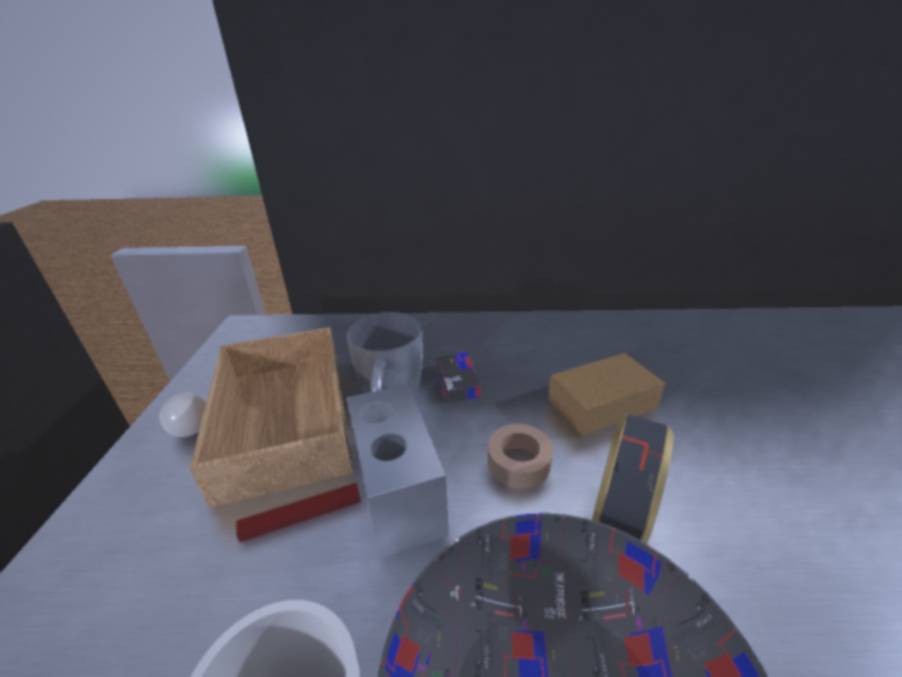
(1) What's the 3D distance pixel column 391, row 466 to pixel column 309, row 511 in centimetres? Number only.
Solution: 9.0
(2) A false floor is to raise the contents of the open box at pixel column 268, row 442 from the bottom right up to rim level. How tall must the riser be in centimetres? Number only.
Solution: 4.0
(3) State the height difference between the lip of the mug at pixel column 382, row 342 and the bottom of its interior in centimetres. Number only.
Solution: 6.1
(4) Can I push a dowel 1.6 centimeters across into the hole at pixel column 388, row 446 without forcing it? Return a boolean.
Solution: true
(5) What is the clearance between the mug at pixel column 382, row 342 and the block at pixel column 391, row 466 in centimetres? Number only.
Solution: 1.4
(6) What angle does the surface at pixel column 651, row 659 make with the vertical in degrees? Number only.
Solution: 54
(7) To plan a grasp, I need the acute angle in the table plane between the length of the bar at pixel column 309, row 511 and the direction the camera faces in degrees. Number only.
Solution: 70
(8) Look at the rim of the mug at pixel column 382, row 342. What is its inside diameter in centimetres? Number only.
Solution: 6.9
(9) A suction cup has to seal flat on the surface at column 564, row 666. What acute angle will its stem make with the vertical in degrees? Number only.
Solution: 0
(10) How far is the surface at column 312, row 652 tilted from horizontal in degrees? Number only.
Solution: 84
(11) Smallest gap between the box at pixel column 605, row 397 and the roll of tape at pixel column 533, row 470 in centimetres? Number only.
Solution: 3.9
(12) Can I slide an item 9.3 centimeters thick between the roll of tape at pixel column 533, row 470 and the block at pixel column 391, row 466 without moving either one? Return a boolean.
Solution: false
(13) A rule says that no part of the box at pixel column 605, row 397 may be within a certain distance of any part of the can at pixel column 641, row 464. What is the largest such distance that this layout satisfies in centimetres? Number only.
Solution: 4.2
